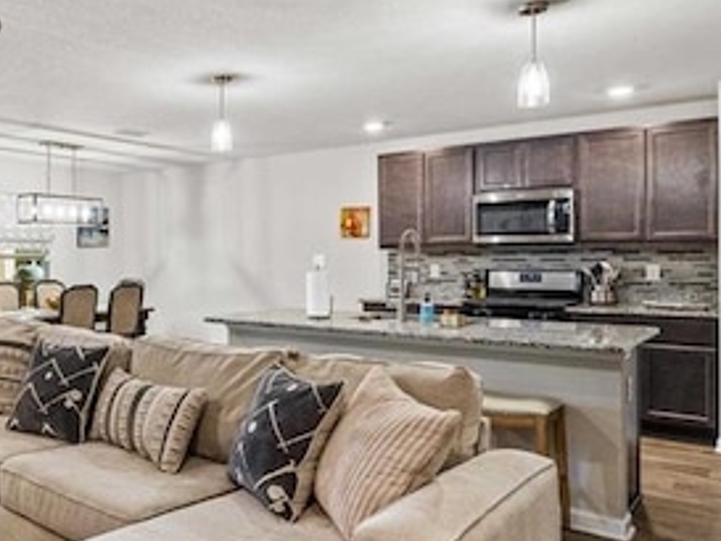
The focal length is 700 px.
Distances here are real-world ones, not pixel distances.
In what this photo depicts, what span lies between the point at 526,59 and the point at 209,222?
473 cm

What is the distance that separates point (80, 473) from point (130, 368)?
694 mm

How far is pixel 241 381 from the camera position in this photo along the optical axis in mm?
2779

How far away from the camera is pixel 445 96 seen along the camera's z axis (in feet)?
16.6

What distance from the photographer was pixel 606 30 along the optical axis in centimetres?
380

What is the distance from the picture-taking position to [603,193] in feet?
19.4

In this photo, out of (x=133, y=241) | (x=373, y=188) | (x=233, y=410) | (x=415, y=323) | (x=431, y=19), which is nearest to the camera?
(x=233, y=410)

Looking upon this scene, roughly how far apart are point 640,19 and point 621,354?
155 cm

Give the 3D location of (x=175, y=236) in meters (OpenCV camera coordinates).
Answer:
(-2.30, -0.42, 8.36)

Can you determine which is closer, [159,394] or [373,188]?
[159,394]

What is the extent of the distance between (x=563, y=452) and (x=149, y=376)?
1.91m

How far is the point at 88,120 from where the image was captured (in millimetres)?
5138

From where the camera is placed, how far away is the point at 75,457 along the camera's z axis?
261 cm

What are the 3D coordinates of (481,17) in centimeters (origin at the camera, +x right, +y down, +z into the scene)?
(50, -115, 343)

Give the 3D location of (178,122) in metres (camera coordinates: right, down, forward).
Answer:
(-1.46, -1.18, 5.40)

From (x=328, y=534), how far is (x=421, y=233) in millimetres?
4623

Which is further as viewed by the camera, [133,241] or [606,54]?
[133,241]

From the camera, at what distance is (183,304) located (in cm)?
839

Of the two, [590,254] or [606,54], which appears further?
[590,254]

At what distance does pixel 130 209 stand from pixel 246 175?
6.03 ft

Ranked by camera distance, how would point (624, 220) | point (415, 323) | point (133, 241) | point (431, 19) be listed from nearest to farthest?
point (431, 19) < point (415, 323) < point (624, 220) < point (133, 241)

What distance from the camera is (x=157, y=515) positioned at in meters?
2.23

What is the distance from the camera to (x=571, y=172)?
6.00 metres
